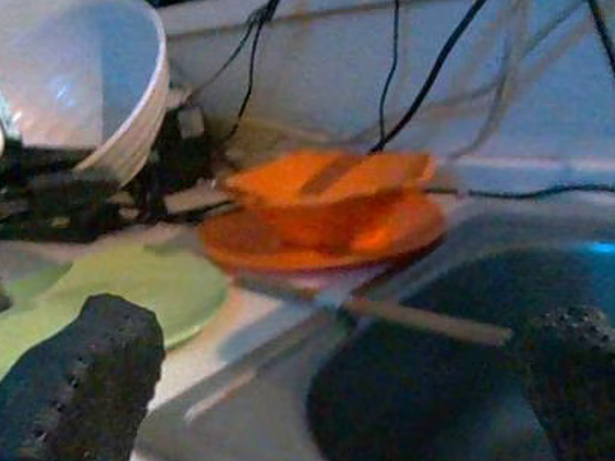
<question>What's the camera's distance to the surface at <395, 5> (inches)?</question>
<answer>Approx. 24.5in</answer>
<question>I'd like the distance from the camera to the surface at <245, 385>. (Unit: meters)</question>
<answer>Approx. 0.329m</answer>
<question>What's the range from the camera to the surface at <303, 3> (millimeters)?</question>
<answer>Approx. 696mm</answer>
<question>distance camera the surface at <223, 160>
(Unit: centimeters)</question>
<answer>Approx. 85.4cm</answer>
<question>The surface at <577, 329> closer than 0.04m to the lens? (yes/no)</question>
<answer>No</answer>
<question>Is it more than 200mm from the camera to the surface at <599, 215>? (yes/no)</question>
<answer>Yes</answer>
